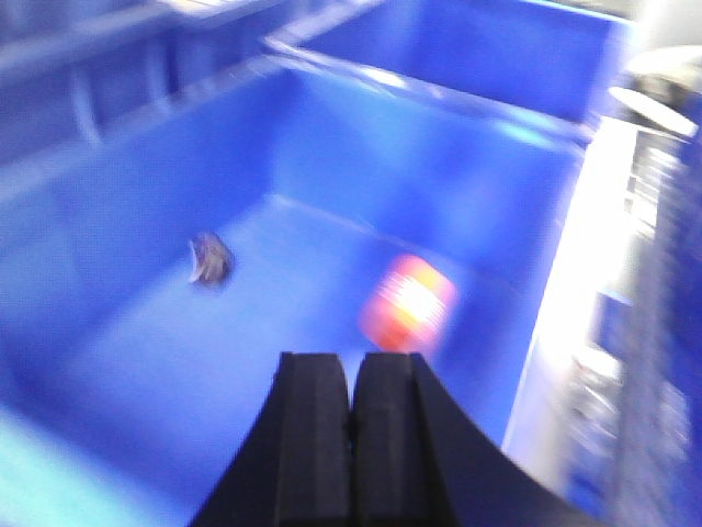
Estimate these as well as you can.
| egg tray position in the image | not in view |
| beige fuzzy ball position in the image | beige fuzzy ball not found |
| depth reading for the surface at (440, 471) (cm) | 7.4 |
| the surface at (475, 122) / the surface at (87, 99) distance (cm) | 36.3 |
